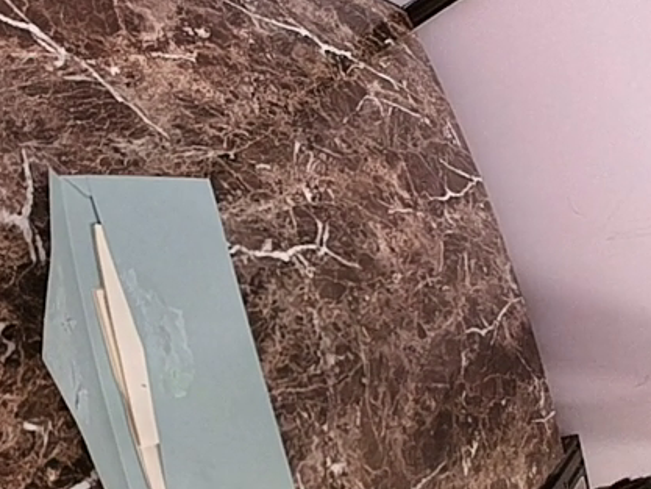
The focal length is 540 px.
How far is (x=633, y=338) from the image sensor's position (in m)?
0.678

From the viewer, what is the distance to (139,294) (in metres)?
0.292

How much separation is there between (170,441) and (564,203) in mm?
663

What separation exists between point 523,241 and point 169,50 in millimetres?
595

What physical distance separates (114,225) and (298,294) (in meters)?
0.148

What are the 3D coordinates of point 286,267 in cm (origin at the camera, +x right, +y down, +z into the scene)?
(-2.9, 1.7, 39.4)

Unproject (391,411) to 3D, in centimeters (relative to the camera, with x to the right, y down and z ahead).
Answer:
(5.6, 13.5, 42.4)

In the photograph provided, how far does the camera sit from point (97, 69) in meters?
0.331

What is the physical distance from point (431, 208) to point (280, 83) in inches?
8.91

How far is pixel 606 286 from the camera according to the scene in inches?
27.67

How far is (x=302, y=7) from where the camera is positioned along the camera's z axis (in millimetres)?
562

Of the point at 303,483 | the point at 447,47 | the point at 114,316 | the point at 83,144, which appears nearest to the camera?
the point at 114,316

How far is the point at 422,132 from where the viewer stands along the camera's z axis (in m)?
0.653

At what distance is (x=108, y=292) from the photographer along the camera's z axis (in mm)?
279

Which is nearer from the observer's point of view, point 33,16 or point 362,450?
point 33,16

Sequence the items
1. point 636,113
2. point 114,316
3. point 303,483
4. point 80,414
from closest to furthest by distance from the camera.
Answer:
point 80,414
point 114,316
point 303,483
point 636,113

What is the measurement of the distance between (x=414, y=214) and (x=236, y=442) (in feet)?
1.090

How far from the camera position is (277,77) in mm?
473

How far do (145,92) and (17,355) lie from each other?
206mm

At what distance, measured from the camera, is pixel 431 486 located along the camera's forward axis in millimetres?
432

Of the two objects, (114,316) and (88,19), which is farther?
(88,19)

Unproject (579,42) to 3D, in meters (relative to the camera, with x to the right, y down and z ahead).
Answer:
(0.381, -0.302, 0.704)

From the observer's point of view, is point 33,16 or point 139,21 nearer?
point 33,16
